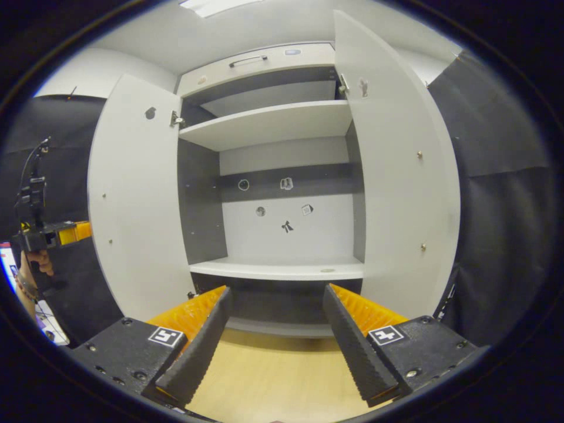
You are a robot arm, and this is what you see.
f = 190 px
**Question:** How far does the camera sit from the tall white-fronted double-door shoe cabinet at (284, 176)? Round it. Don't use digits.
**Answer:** sixty-eight centimetres

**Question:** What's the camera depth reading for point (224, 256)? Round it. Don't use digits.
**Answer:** seventy-three centimetres

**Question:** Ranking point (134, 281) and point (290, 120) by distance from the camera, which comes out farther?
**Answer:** point (290, 120)

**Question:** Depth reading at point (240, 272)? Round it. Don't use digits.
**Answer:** forty-seven centimetres

